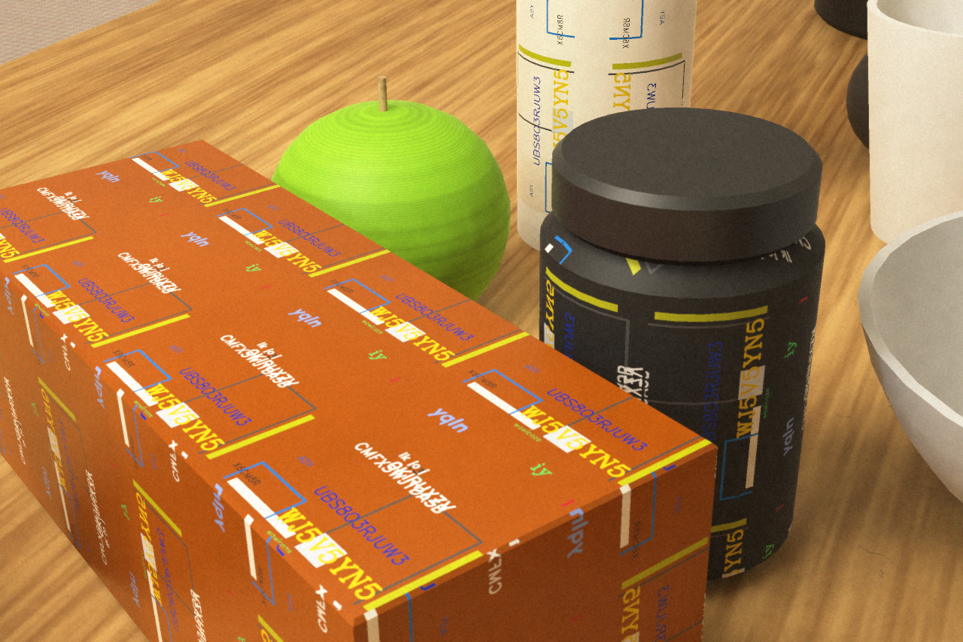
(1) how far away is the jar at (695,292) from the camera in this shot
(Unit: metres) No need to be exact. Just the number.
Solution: 0.26
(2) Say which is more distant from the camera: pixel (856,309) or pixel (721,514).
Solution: pixel (856,309)
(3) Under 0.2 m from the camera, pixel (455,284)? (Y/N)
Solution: N
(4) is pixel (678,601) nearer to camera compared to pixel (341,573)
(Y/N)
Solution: N
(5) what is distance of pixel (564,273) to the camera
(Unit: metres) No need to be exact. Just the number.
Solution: 0.28
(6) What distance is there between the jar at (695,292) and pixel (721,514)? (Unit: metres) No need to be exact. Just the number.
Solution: 0.06
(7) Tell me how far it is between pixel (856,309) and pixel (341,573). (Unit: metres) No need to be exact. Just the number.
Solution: 0.27
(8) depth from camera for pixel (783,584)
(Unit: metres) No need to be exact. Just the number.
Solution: 0.31
